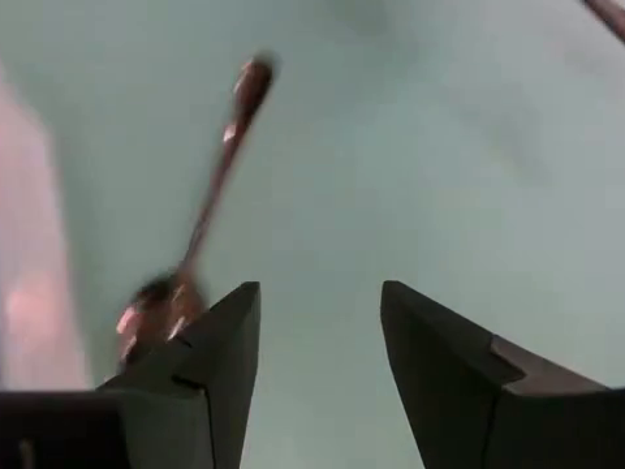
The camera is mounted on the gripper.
| fingertips to the black-handled spoon @ (203, 222) | 11.7 cm |
